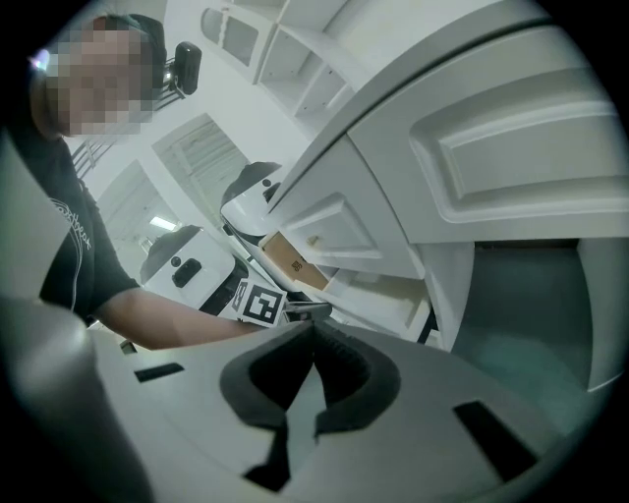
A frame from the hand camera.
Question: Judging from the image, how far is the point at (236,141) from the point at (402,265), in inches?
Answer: I'd say 76.2in.

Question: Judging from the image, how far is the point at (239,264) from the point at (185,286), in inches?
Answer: I'd say 12.7in.

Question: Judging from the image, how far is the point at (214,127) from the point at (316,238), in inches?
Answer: I'd say 116.3in.

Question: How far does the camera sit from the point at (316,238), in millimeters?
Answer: The camera is 321mm from the point at (316,238).

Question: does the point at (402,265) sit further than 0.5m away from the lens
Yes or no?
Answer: No

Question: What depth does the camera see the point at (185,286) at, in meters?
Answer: It's roughly 0.599m from the lens.

